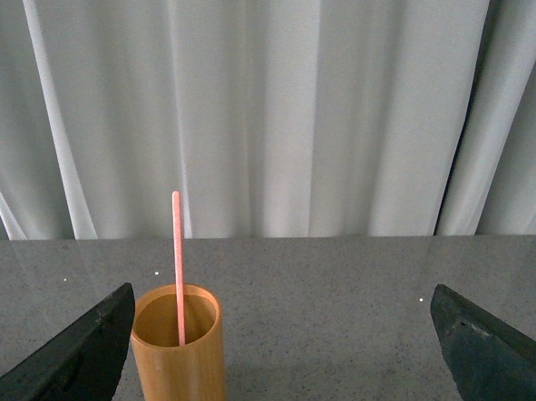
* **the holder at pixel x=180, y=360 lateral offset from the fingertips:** 6.1 cm left
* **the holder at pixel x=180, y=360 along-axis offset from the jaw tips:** 11.1 cm
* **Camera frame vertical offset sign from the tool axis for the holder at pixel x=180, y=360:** Down
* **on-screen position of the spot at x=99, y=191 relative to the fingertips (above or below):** Above
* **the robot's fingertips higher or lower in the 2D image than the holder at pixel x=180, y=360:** Higher
